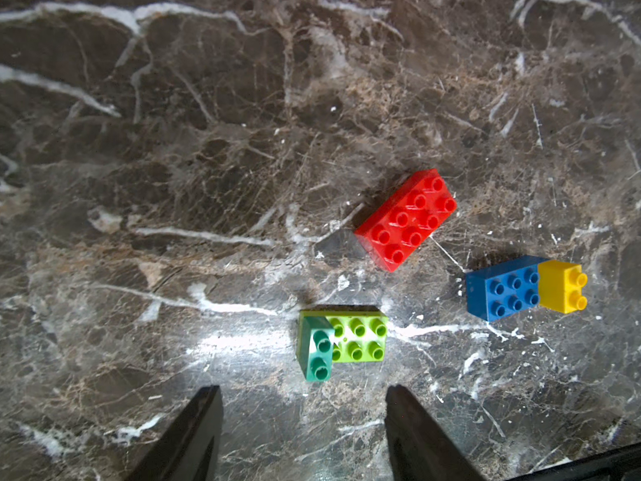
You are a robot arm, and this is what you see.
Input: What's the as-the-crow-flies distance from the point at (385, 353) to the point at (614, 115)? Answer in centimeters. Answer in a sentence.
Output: Measured point to point, the point at (385, 353) and the point at (614, 115) are 27.6 centimeters apart.
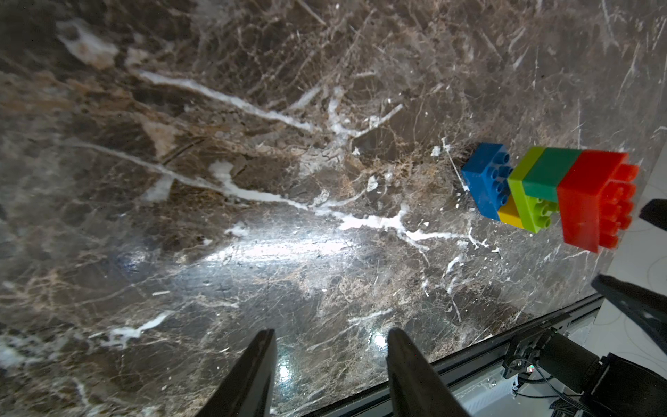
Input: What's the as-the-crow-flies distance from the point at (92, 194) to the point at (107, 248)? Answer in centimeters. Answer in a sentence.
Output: Measured point to point, the point at (92, 194) and the point at (107, 248) are 2.5 centimeters apart.
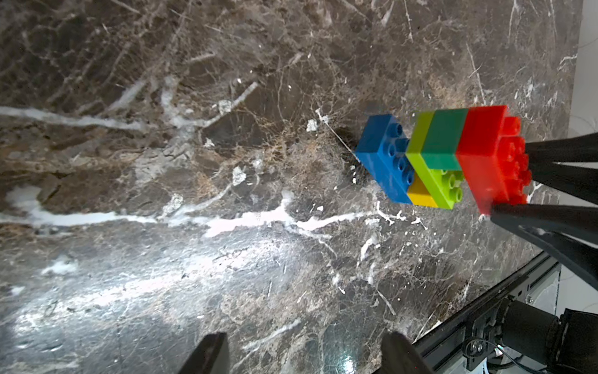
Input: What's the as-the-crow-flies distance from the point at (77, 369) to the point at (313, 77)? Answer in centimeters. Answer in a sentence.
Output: Measured point to point, the point at (77, 369) and the point at (313, 77) are 20.1 centimeters apart.
